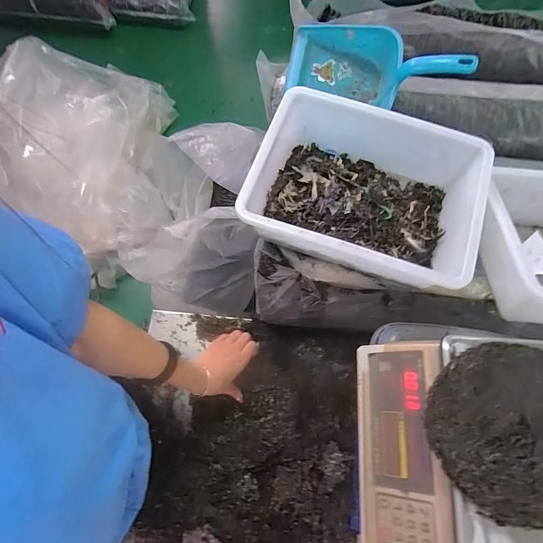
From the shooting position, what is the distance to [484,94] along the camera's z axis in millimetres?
746

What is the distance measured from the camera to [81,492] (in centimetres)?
24.5

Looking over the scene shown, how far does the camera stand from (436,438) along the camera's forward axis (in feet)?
1.332

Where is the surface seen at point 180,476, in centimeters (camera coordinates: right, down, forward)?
(-16.8, 38.2, 63.9)

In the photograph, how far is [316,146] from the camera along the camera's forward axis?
0.664 metres

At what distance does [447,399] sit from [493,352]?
0.080 metres

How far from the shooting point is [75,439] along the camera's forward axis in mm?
249

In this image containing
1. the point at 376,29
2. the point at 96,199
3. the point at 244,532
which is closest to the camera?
the point at 244,532

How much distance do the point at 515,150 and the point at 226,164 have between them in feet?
2.180

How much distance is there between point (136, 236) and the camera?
1351 mm

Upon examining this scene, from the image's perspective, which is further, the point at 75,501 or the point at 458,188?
the point at 458,188

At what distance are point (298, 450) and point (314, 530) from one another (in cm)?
13.8

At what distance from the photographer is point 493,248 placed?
538 millimetres

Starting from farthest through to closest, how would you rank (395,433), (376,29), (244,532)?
(376,29) > (244,532) > (395,433)

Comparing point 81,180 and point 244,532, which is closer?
point 244,532

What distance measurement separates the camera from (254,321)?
729mm

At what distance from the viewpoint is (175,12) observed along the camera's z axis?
1.901m

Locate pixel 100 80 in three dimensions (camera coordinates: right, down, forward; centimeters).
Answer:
(-74.5, -82.8, 159.0)

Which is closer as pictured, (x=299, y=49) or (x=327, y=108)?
(x=327, y=108)

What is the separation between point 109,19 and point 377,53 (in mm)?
1792

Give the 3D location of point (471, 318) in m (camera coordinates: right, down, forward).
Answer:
(0.350, 0.084, 0.611)

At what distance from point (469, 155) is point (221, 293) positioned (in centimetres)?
62.3

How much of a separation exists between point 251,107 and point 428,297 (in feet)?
4.592
